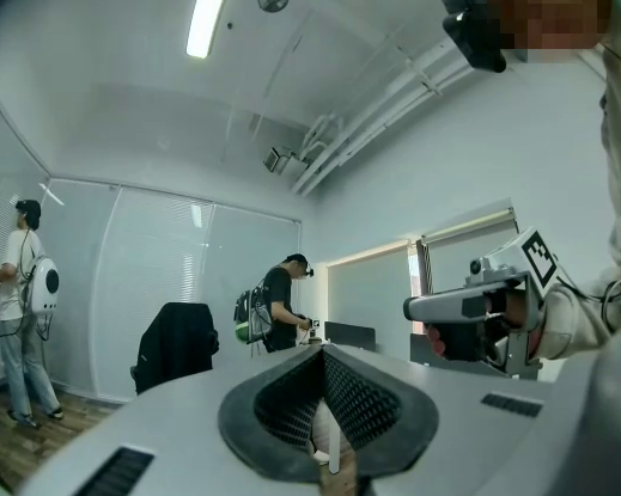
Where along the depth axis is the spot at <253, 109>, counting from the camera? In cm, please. I'd say 213 cm.
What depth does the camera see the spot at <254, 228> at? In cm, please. Roughly 219 cm.
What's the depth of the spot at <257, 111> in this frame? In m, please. It's 2.17 m away.
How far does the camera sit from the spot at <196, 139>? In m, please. Estimated at 2.00 m.
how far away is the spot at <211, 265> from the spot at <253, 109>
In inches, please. Around 84 in, point to point.
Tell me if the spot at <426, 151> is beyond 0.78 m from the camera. yes
